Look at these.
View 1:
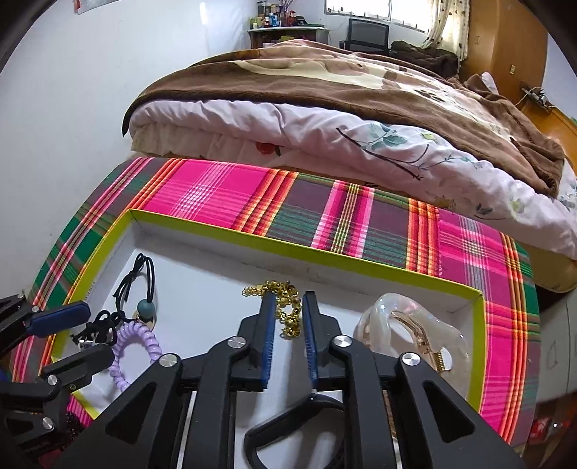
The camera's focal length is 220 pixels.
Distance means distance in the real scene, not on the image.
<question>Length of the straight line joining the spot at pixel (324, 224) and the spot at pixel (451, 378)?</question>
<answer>14.4cm.</answer>
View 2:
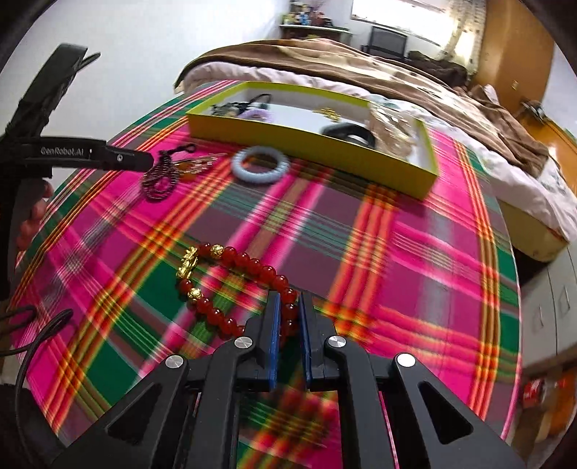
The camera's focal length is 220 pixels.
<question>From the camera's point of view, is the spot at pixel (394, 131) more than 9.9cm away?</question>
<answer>Yes.</answer>
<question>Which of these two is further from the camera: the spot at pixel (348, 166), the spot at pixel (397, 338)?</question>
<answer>The spot at pixel (348, 166).</answer>
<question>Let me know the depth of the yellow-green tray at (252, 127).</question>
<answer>20.1cm.</answer>
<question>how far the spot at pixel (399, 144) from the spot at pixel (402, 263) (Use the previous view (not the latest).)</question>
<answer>31.9cm.</answer>
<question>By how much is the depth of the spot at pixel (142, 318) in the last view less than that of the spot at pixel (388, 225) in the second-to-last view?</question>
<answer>6.4cm.</answer>
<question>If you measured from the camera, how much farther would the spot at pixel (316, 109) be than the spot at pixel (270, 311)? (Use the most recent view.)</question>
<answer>20.0cm.</answer>
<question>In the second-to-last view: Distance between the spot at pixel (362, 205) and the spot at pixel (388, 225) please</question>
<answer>3.0cm.</answer>
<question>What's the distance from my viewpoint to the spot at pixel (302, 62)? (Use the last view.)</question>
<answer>70.6cm.</answer>
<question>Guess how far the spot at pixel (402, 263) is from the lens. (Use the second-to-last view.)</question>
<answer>15.5cm.</answer>
